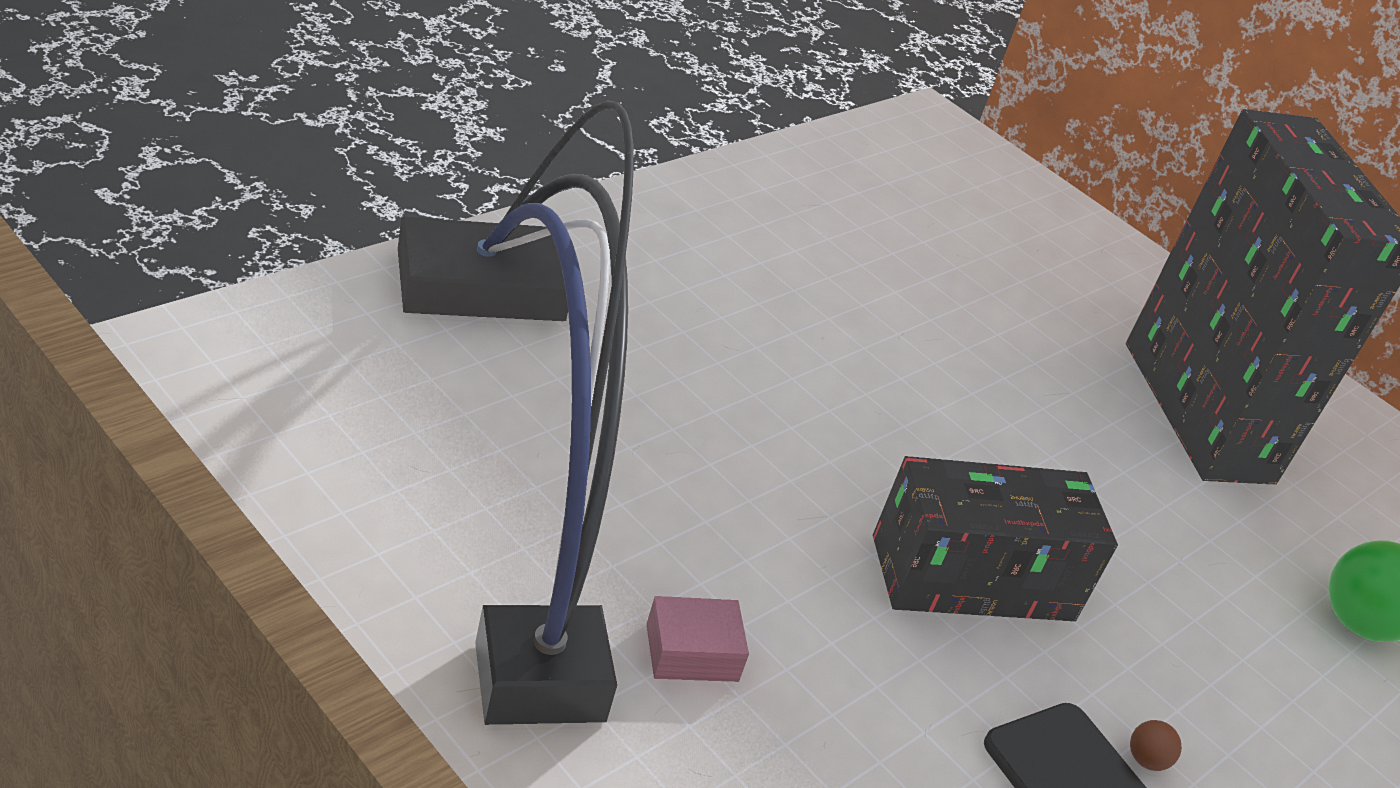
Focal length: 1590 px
(1) How much distance separates the camera from the block at pixel (697,639)? [centimeters]
Solution: 90 cm
(2) Work out how far the ball at pixel (1155,745) is from the camera's viewpoint. [centimeters]
Solution: 91 cm
(3) Give the depth of the box at pixel (992,540) relative to the camera. [centimeters]
Solution: 95 cm
(4) I need to know which is nearer the camera, the surface at (1213,139) or the surface at (1138,397).
Solution: the surface at (1138,397)
(5) Is the surface at (1251,421) in front of the surface at (958,568), as seen from the camera? Reply YES or NO.
Solution: NO
(6) Depth reading at the surface at (1391,602)? [centimeters]
Solution: 102 cm
(7) Which has the larger depth value, the surface at (536,1) or the surface at (1149,308)?
Solution: the surface at (536,1)
